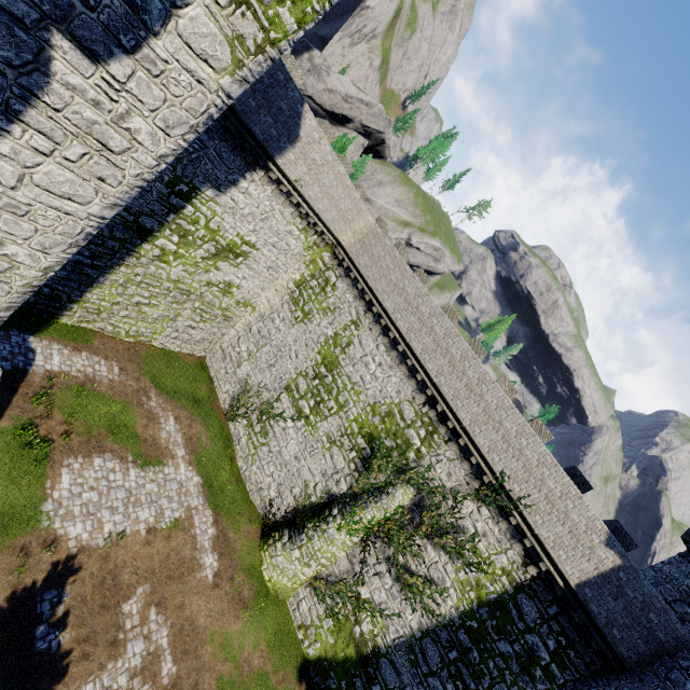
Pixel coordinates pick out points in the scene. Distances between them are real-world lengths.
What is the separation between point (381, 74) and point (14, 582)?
88.4 m

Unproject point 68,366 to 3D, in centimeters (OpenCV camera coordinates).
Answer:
(-1279, 97, 1596)

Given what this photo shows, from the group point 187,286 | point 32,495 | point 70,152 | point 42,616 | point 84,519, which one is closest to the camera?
point 70,152

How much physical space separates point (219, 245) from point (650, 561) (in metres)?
108

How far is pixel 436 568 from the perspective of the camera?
17.0 meters

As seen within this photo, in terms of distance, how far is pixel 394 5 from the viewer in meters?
64.8

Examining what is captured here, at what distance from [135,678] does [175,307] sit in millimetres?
16799

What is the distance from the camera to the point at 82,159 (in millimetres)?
6195

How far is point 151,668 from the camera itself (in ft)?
41.8

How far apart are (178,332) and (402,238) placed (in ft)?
152

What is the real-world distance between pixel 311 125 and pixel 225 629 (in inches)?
915

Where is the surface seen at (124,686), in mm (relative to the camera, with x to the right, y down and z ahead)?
(-7564, 11706, 11836)

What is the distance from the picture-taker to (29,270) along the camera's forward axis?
734cm

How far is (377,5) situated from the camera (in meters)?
63.7

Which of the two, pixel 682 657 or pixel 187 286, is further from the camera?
pixel 187 286

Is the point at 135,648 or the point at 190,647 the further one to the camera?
the point at 190,647

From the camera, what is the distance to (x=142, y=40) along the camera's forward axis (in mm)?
5328

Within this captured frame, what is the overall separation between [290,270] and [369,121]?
143 feet

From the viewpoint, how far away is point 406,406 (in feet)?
63.6

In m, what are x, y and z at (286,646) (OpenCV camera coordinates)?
(-3.06, 15.68, 17.95)

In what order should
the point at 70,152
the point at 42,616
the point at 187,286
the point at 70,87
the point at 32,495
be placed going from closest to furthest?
the point at 70,87, the point at 70,152, the point at 42,616, the point at 32,495, the point at 187,286

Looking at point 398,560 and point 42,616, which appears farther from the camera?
point 398,560

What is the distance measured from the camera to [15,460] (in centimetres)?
1249
